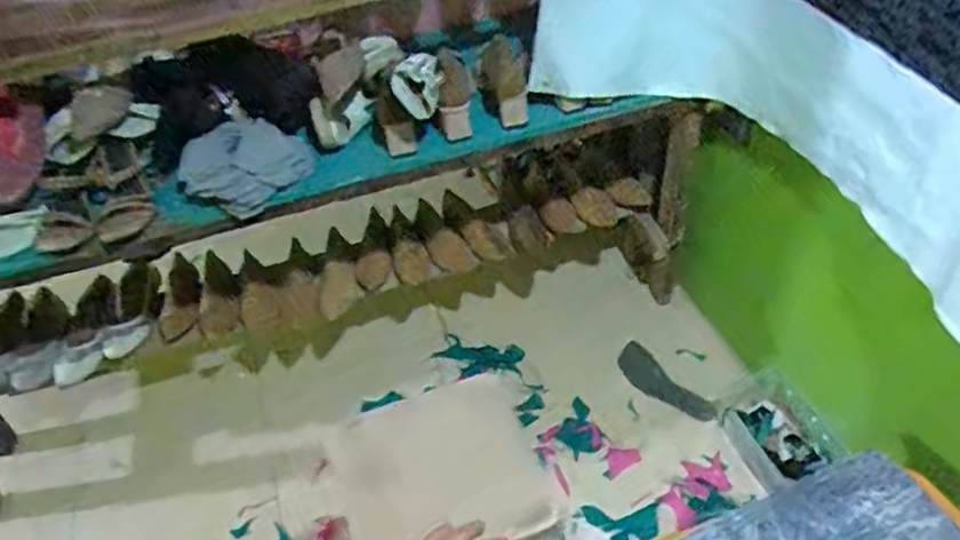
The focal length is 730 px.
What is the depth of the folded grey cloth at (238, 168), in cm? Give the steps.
Edges: (176, 168), (315, 168)
Physical size ≈ 22.1 cm
Size in the image = 315 - 176 = 139 px
Depth = focal length * physical size / size in the image = 730 * 22.1 / 139 = 116.1 cm
